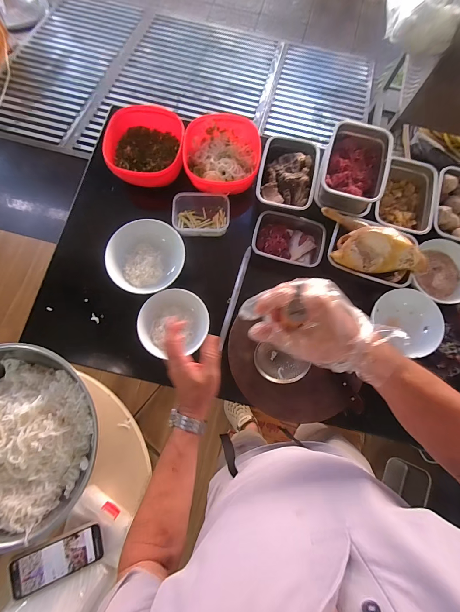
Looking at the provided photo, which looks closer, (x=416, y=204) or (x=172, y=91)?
(x=416, y=204)

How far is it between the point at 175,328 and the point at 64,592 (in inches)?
21.08

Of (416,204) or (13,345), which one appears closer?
(13,345)

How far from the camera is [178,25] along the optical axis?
2049mm

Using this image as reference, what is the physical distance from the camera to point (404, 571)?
0.187 meters

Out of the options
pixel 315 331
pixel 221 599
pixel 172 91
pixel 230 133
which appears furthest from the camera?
pixel 172 91

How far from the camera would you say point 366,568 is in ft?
0.652

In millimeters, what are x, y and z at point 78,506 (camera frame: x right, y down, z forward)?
(-285, 377, 504)

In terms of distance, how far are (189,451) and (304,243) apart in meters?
0.571

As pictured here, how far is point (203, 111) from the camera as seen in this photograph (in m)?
1.694

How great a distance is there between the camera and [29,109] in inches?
67.67

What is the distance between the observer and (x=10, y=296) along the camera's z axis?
136.6 cm

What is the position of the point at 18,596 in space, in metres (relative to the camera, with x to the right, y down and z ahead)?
(-0.369, 0.508, 0.469)

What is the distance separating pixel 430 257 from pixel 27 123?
2.257 metres

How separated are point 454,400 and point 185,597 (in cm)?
33.3

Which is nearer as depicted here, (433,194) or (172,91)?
(433,194)

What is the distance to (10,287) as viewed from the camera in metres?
1.376

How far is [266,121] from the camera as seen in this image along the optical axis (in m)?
1.750

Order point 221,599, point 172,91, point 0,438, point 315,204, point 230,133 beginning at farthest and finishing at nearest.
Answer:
1. point 172,91
2. point 230,133
3. point 315,204
4. point 0,438
5. point 221,599

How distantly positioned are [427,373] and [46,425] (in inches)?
25.51

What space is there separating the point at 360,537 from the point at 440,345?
2.003 feet

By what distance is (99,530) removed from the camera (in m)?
0.537

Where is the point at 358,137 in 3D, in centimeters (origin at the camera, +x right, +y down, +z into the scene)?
(32.6, -42.8, 68.2)
